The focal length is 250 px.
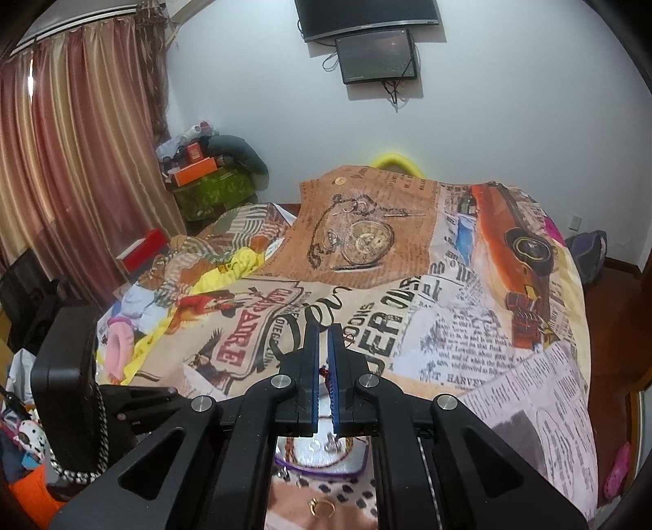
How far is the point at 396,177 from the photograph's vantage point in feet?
2.447

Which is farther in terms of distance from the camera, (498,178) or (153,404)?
(498,178)

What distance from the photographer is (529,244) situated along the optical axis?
0.453m

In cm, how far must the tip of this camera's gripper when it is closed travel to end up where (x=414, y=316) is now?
22.4

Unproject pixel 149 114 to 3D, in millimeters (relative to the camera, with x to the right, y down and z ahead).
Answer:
(-1351, -1248, 1400)

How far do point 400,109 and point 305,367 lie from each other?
140.4cm

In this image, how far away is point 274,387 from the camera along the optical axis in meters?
0.075

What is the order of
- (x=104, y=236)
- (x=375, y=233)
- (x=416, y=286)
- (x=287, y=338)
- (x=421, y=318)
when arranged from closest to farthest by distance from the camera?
1. (x=421, y=318)
2. (x=287, y=338)
3. (x=416, y=286)
4. (x=375, y=233)
5. (x=104, y=236)

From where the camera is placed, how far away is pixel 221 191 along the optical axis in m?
1.517

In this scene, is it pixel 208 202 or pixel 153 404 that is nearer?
pixel 153 404

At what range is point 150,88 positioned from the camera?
1.292m

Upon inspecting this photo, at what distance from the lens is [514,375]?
206mm

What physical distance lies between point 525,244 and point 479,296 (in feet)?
0.897

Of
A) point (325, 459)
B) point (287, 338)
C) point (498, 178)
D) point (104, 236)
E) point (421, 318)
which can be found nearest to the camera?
point (325, 459)

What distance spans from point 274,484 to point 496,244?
63.5 centimetres

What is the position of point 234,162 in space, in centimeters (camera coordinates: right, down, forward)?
(-55.9, -72.6, 153.3)

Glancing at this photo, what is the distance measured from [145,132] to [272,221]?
1.385m

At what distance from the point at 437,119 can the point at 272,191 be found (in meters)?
1.240

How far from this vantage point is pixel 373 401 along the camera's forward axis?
72 millimetres

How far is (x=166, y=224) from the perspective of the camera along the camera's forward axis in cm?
164.8

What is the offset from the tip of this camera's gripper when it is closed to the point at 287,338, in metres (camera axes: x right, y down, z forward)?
(-0.045, 0.062, 0.223)

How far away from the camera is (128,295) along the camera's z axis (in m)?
0.766

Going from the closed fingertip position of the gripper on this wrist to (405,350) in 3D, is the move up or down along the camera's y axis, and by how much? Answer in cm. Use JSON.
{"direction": "down", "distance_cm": 6.2}

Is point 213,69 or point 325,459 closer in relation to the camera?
point 325,459

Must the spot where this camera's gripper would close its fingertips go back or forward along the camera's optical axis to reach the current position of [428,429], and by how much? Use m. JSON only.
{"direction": "back", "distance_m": 0.068}

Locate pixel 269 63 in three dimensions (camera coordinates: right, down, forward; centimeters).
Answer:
(-29.8, -128.6, 116.3)

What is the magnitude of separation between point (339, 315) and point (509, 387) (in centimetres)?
26.2
